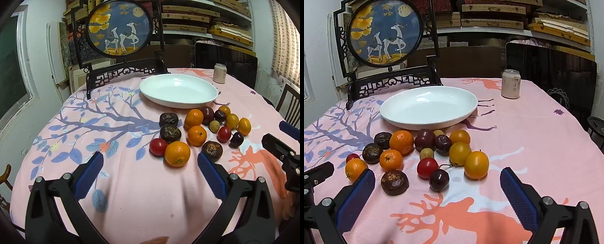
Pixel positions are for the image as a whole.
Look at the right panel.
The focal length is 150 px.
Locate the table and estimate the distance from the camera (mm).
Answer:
(551, 142), 265 mm

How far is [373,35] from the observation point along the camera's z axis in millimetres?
445

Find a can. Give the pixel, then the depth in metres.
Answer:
[511,83], 0.453 metres

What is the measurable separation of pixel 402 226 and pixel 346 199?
0.113 meters

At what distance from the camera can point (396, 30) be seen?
1.548ft

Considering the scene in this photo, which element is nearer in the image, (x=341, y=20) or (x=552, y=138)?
(x=552, y=138)

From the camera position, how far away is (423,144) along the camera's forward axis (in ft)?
0.820

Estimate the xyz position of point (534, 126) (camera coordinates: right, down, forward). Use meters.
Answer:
(0.189, 0.009, 0.319)

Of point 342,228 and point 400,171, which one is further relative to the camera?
point 400,171

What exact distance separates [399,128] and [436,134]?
108mm

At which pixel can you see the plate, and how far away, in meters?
(428, 111), 0.400 meters

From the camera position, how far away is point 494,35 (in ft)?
3.740

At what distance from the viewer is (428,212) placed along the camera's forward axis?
161mm

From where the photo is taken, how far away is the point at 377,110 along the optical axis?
435mm

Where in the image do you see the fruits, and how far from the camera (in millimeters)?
(425, 155), 232 millimeters

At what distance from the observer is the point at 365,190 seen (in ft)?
0.272

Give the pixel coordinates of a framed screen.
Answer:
(385, 39)

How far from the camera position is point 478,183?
0.201 m

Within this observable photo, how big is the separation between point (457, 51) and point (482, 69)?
0.259m

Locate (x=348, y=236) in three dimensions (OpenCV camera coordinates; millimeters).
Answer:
(-127, 143, 110)

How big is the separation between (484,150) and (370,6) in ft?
2.050

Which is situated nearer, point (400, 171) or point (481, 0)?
point (400, 171)
